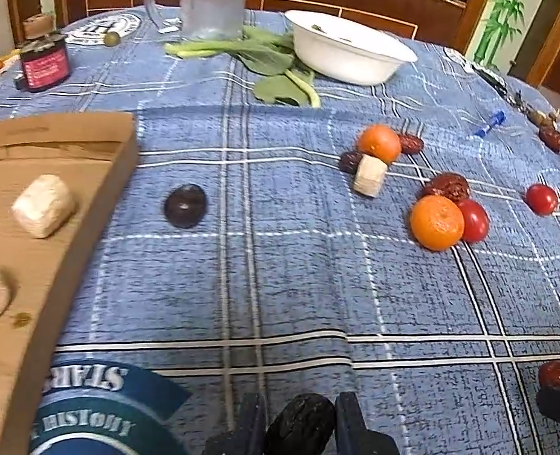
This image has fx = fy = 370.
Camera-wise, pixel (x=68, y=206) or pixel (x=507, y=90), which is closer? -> pixel (x=68, y=206)
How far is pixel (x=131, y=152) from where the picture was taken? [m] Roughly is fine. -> 0.23 metres
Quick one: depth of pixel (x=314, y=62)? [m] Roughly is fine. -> 0.37 metres
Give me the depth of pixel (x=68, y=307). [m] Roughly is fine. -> 0.17 metres
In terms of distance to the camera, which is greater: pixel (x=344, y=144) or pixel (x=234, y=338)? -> pixel (x=344, y=144)
